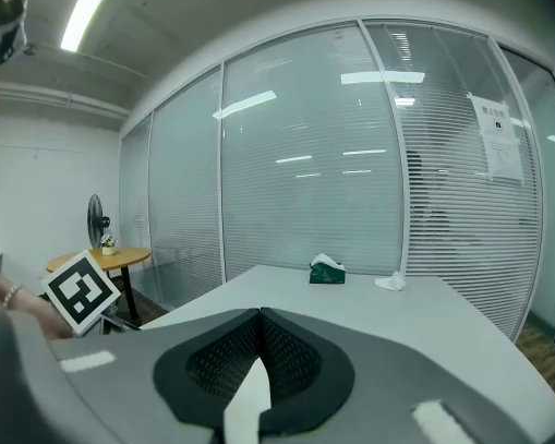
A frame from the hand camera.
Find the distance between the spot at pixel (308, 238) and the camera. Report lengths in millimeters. 885 millimeters
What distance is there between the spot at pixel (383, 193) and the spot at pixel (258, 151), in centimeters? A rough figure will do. 73 centimeters
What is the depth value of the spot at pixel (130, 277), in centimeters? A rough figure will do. 187 centimeters
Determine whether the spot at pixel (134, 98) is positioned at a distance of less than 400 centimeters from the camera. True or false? true
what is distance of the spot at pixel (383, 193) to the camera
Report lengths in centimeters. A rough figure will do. 73 centimeters
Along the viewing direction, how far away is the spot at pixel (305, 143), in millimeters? 858 millimeters
